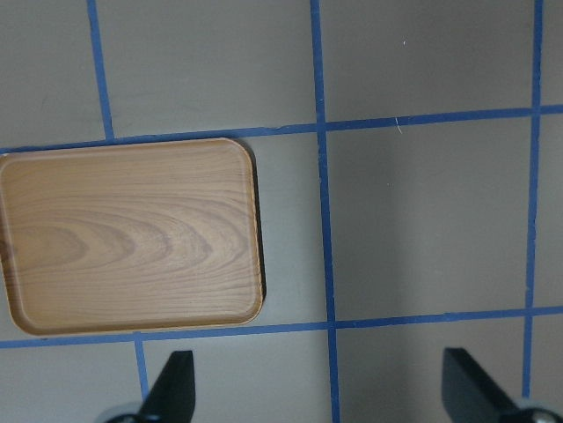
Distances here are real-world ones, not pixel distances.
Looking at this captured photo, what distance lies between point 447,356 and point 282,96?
0.368m

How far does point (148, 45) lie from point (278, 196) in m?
0.222

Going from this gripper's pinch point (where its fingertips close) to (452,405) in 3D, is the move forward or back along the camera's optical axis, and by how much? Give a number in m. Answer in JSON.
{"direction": "back", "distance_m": 0.022}

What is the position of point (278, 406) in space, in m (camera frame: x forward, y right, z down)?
(0.524, -0.009, 0.252)

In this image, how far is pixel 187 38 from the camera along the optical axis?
45.0 cm

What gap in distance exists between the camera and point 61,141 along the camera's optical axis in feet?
1.544

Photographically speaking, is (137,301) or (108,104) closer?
(108,104)

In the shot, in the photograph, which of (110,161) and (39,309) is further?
(39,309)

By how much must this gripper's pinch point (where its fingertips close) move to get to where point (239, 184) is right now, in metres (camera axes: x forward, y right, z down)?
(0.314, -0.065, -0.089)

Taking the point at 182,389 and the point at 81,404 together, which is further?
the point at 81,404

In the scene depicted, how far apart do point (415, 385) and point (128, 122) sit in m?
0.475

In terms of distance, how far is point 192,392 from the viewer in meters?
0.145

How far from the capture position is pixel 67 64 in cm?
45.6

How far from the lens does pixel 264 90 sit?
1.504 feet

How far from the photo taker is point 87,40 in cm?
45.2

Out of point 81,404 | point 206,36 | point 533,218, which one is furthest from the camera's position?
point 81,404

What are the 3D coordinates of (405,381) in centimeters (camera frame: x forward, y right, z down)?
(51.6, 15.3, 21.6)

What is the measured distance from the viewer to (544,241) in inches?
19.03

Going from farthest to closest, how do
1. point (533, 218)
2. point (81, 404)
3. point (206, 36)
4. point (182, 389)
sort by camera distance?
point (81, 404) > point (533, 218) > point (206, 36) > point (182, 389)

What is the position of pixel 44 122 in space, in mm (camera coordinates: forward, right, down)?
(467, -277, -102)

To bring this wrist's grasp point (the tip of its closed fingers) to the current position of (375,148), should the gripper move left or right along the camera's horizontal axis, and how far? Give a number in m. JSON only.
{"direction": "right", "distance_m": 0.091}

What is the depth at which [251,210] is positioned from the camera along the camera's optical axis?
47.9cm

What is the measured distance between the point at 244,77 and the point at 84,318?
353 mm

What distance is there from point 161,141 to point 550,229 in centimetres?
46.8

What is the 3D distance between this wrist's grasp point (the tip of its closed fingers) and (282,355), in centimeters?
37.3

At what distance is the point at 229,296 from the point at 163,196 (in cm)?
14.4

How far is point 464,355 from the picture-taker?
0.459 feet
